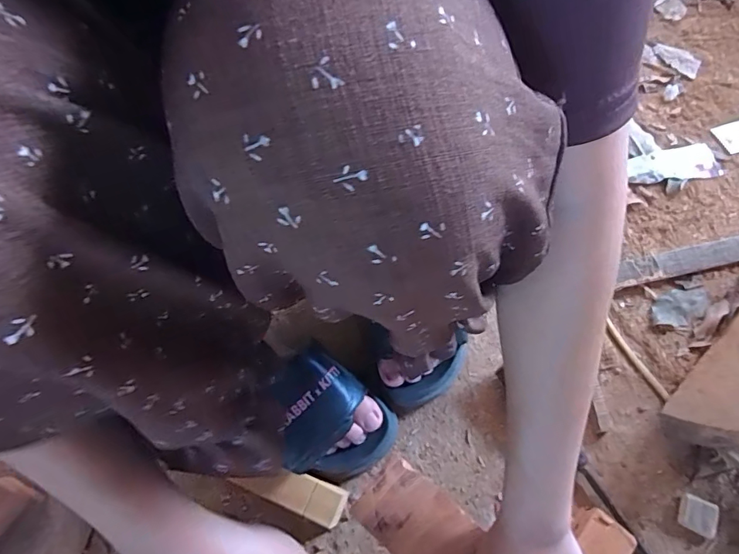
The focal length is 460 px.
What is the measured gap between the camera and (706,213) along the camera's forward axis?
1.874 feet

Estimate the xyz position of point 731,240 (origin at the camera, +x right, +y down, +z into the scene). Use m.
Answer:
(0.459, -0.046, 0.539)

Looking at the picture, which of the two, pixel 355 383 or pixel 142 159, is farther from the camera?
pixel 355 383

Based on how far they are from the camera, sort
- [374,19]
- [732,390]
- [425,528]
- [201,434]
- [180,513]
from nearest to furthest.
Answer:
1. [374,19]
2. [201,434]
3. [180,513]
4. [425,528]
5. [732,390]

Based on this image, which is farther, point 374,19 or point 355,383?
point 355,383

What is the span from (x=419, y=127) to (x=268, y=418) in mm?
238

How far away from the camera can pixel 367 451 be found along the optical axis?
1.578 ft

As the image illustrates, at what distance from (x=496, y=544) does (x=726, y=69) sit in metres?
0.810

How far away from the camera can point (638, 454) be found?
1.533ft

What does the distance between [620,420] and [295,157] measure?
0.512 meters

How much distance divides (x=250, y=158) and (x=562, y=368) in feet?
0.729

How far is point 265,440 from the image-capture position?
0.284 m

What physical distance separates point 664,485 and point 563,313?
34.4 centimetres

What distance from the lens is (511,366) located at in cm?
28.7

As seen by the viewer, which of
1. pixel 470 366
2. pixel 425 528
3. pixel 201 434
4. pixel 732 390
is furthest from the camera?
pixel 470 366

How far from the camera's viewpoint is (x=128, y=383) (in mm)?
158

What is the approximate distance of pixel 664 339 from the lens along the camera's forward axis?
507 mm

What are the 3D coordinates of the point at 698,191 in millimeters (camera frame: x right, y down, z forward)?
(452, -117, 585)

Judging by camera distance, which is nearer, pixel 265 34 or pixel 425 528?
pixel 265 34

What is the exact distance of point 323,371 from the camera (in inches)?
18.45

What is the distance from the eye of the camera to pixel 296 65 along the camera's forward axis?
0.326 ft

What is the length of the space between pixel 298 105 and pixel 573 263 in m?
0.183

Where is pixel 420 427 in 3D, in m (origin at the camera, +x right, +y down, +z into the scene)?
(0.058, 0.166, 0.512)
